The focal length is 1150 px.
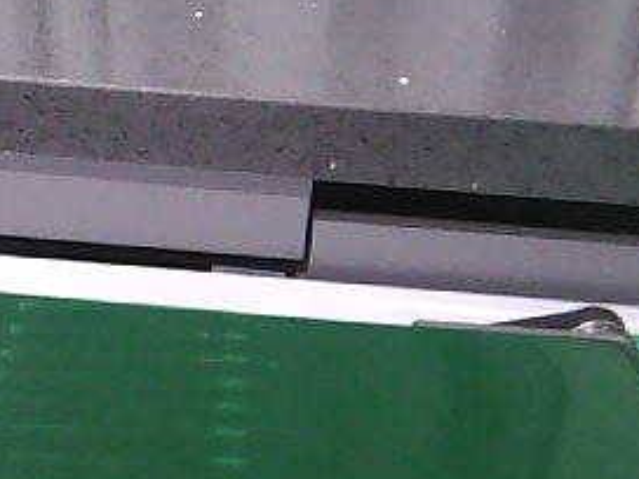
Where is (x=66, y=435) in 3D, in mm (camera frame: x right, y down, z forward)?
(-73, 57, 327)

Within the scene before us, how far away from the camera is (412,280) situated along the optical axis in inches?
24.07

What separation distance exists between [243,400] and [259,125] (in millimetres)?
229

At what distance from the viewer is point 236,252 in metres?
0.598

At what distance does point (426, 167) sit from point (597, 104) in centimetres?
9.3

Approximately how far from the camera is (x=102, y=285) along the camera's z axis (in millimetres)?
566

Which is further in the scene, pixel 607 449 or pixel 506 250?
pixel 506 250

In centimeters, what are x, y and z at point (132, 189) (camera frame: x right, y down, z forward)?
(-9.4, -2.6, 58.0)

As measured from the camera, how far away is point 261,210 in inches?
23.17

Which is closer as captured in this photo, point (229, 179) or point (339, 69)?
point (229, 179)

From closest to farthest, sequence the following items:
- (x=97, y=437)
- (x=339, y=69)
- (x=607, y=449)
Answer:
(x=97, y=437) → (x=607, y=449) → (x=339, y=69)

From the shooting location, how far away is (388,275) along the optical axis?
61.0 centimetres

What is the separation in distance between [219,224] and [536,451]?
27.7 cm

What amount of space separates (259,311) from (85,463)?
9.86 inches

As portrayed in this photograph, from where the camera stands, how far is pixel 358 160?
569 mm

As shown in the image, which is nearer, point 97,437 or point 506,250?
point 97,437

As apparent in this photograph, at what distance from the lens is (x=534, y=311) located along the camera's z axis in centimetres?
59.9

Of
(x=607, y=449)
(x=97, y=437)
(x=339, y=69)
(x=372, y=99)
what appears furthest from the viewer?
(x=339, y=69)

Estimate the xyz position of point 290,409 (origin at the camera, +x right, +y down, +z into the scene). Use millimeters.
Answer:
(-9, 52, 354)

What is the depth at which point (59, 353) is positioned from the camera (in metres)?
0.369

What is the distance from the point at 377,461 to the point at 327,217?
0.897 ft

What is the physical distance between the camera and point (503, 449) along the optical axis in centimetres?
34.8

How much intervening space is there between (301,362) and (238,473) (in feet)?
0.219
